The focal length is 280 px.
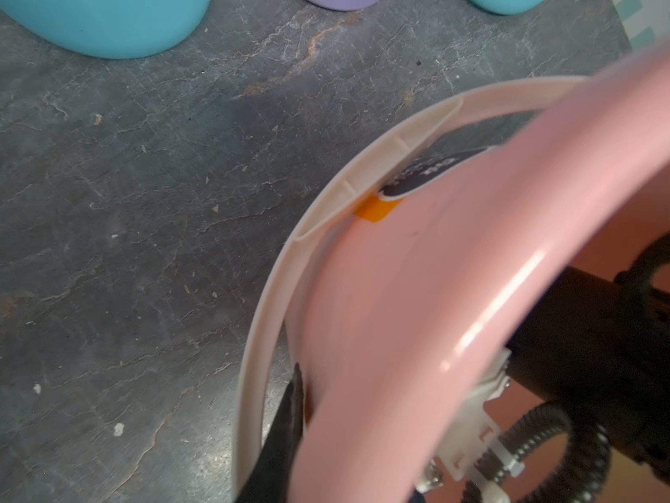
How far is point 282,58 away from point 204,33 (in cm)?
7.3

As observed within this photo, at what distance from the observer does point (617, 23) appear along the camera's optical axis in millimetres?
458

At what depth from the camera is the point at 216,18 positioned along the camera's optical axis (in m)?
0.254

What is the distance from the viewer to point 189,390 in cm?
21.3

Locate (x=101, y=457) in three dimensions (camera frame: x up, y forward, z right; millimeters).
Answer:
(-136, 192, -165)

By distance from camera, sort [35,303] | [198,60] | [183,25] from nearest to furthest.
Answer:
1. [35,303]
2. [183,25]
3. [198,60]

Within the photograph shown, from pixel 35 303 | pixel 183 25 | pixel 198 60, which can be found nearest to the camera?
pixel 35 303

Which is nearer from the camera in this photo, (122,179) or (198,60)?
(122,179)

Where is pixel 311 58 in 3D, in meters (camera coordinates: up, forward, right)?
(0.183, 0.279, -0.024)

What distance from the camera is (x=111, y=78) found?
8.68 inches

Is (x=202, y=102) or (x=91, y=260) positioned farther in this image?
(x=202, y=102)

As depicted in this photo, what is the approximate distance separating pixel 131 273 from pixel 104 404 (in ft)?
0.289

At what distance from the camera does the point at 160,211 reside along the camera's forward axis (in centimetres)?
22.1

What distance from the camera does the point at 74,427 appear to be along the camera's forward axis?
189mm

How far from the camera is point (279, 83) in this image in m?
0.265

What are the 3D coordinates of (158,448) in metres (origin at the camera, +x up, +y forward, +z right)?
(-0.136, 0.203, -0.130)

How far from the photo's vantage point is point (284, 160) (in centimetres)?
25.8

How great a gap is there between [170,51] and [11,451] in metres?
0.303

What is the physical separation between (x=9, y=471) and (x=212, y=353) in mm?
137

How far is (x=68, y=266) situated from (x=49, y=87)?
13.4 centimetres

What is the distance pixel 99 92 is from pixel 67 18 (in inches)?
2.00

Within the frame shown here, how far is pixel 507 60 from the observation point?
0.367 metres
